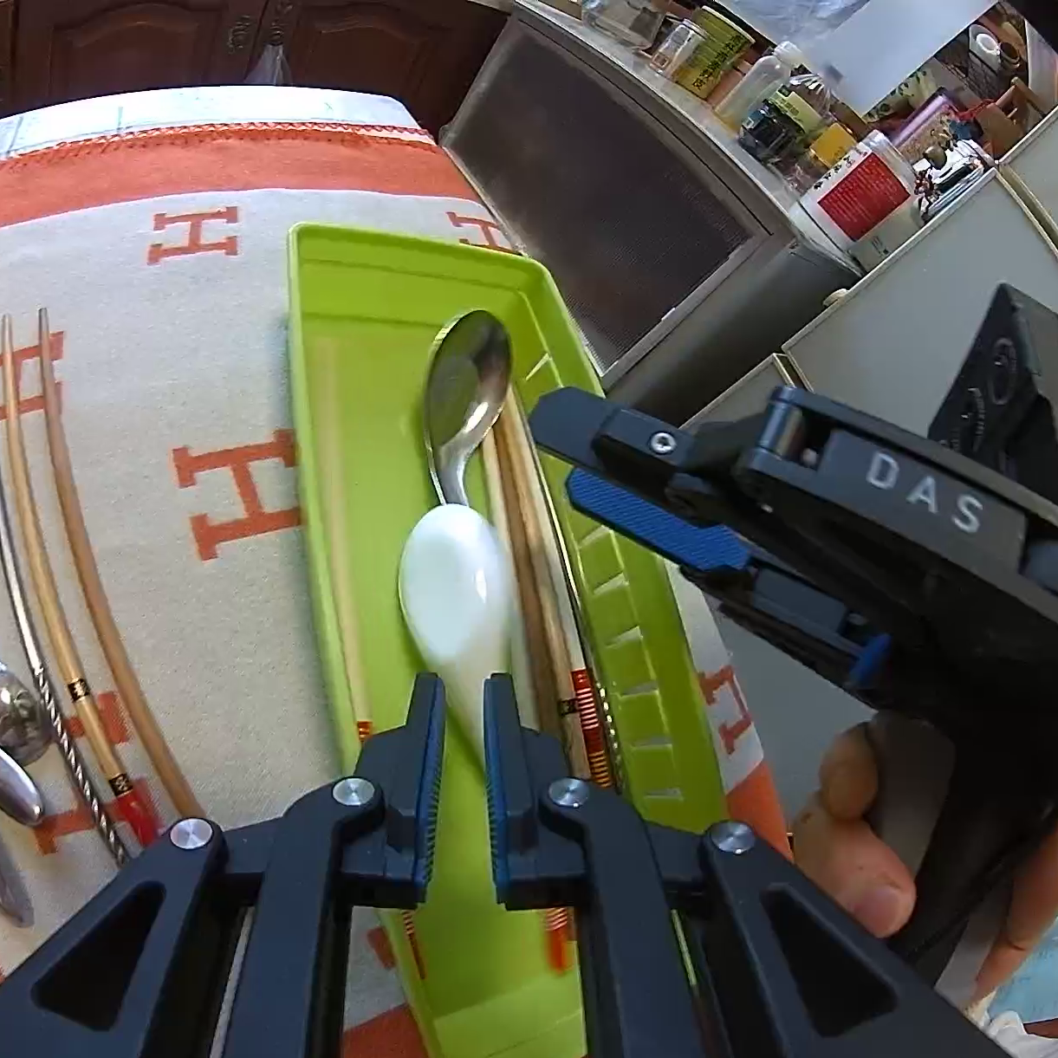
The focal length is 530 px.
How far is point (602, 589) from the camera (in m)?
0.202
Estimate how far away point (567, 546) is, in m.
0.216
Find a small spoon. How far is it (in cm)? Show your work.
Location: (471, 358)
Edge pixels: (424, 401), (499, 413)
Size in pixels = √((499 − 424)² + (413 − 401)²) = 76 px
Real size ≈ 2.9 cm
Distance from the camera = focal length × real size ÷ size in pixels = 530 × 2.9 ÷ 76 = 20.2 cm
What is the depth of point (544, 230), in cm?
64.8
